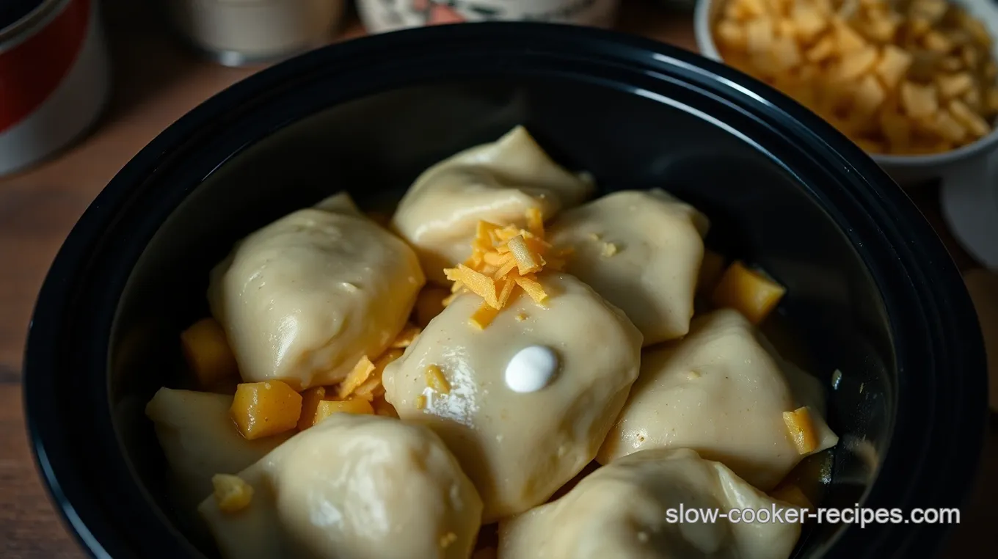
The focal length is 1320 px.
Q: How far away does the pale dough dumpling at <507, 417> sit from the point where this was shot?
A: approx. 372 mm
Q: How far is the diced potato cube at <266, 408> from me, looking through this camera?
A: approx. 391 mm
Q: Guess how far the point at <379, 290> is from the lens.
A: approx. 407 mm
Q: Quick one: depth of the point at <34, 84>?
A: approx. 483 mm
Q: How far into the scene is the point at <39, 176>, counting from the camera?
A: approx. 519 mm
Q: camera to the point at <901, 79> distance pls
A: approx. 517 mm
Q: Estimate the distance that separates the pale dough dumpling at <507, 417> and the diced potato cube at <266, 408>.
A: approx. 74 mm
